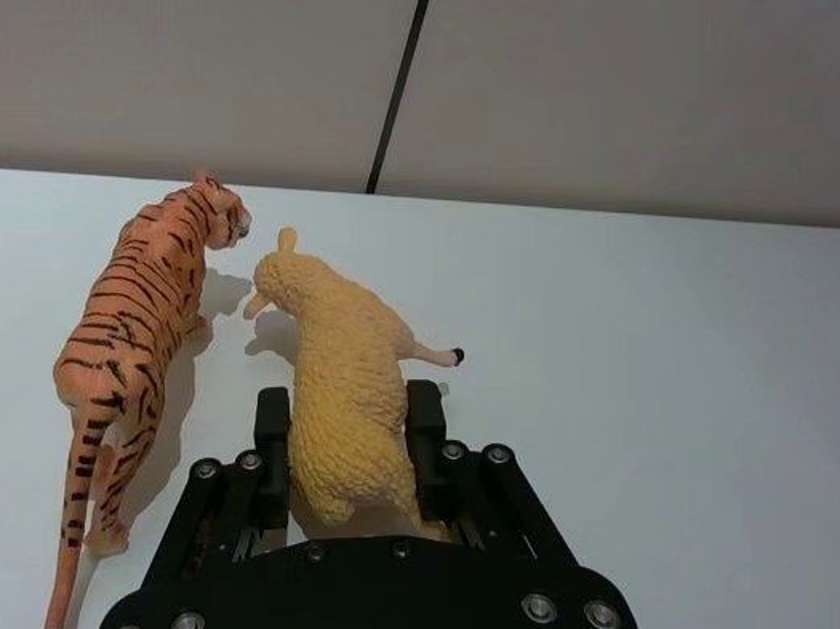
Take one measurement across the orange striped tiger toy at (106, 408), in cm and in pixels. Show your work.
True size: about 2.6 cm
Edges: (56, 389), (158, 429)
Size in pixels = sqrt((158 - 56)^2 + (429 - 389)^2) = 110 px
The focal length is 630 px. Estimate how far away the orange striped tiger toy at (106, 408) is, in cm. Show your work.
Distance from the camera = focal length * true size / size in pixels = 630 * 2.6 / 110 = 14.9 cm
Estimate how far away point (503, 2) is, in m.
0.253
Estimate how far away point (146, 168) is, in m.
0.280
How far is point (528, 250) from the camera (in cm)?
29.1
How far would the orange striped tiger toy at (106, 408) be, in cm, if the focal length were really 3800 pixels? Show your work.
Distance from the camera = focal length * true size / size in pixels = 3800 * 2.6 / 110 = 89.8 cm
